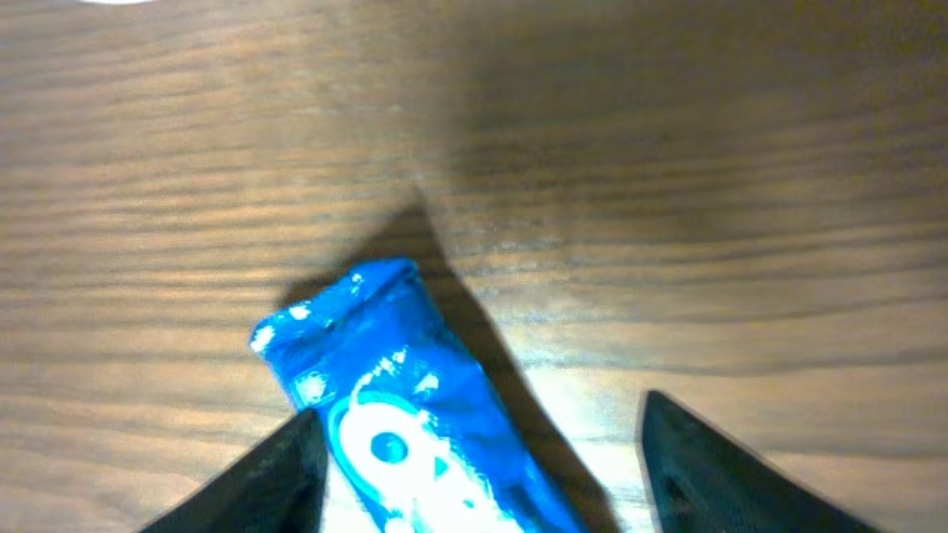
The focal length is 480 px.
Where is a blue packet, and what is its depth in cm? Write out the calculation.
Pixel: (363, 353)
Edge pixels: (345, 476), (489, 383)
Span in pixels = √((489 - 345)² + (476 - 383)²) = 171 px
Actual span ≈ 4.8 cm
Distance from the camera = focal length · actual span / span in pixels = 480 · 4.8 / 171 = 13.5 cm
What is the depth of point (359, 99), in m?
0.152
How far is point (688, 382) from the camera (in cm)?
14.9
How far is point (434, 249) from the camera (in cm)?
15.4
